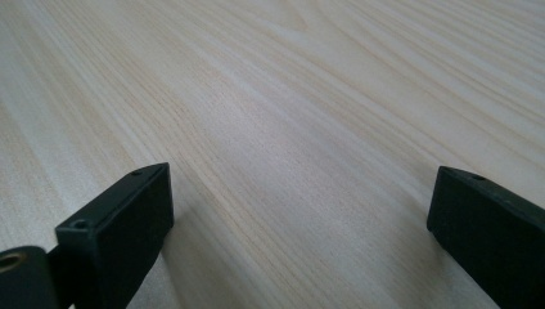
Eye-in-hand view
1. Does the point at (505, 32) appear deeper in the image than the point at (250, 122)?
Yes
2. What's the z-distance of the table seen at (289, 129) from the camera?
4.5 inches
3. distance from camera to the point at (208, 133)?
4.5 inches
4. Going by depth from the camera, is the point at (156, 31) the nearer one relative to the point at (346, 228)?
No
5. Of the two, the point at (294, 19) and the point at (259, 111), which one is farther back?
The point at (294, 19)
